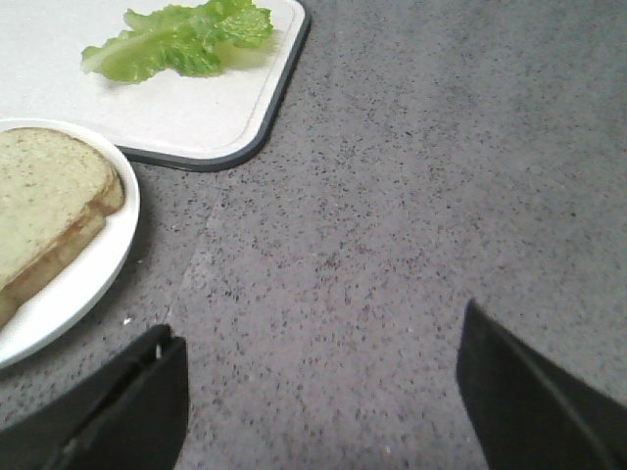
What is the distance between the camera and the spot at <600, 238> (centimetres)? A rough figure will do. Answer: Roughly 31 centimetres
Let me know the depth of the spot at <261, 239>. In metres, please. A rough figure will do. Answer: Roughly 0.31 metres
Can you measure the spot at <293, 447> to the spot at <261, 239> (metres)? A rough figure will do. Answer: Roughly 0.12 metres
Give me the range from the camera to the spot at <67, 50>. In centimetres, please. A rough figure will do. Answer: Roughly 41 centimetres
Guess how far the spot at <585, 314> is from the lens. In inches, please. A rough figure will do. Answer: Roughly 11 inches
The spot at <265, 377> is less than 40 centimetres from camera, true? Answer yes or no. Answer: Yes
